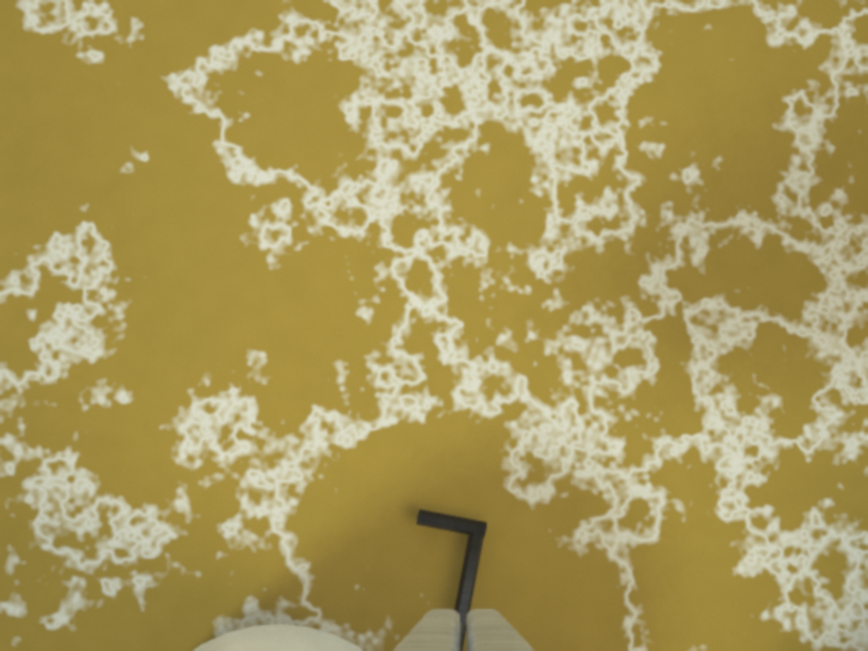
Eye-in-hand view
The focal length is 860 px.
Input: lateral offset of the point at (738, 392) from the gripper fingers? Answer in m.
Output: 0.078m right.
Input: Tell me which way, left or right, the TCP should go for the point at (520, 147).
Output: Right.
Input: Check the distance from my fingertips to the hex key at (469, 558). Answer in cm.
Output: 8.0cm.
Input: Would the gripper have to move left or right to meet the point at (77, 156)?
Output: Left.
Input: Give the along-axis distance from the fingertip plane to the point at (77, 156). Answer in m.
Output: 0.094m.
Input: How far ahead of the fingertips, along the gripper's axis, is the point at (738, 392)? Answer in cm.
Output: 9.5cm.
